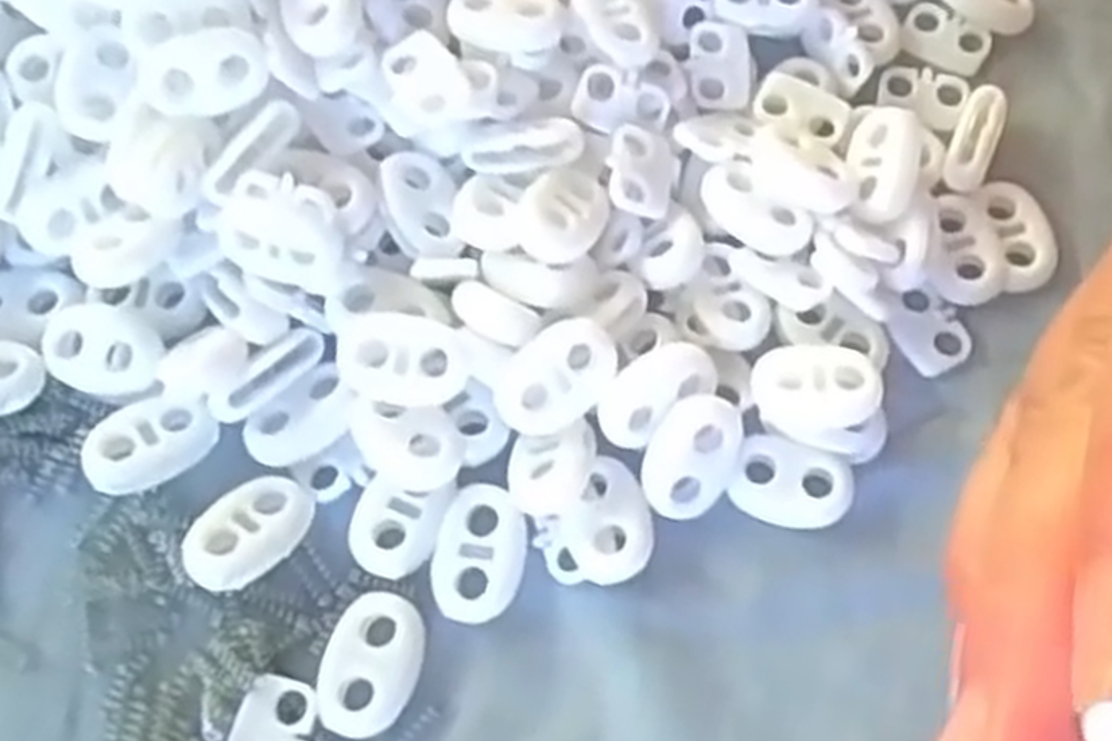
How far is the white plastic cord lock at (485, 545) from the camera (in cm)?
20.9
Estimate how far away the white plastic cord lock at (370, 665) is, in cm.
20.3
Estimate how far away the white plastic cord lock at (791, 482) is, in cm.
21.7
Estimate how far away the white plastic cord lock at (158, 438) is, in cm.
21.5
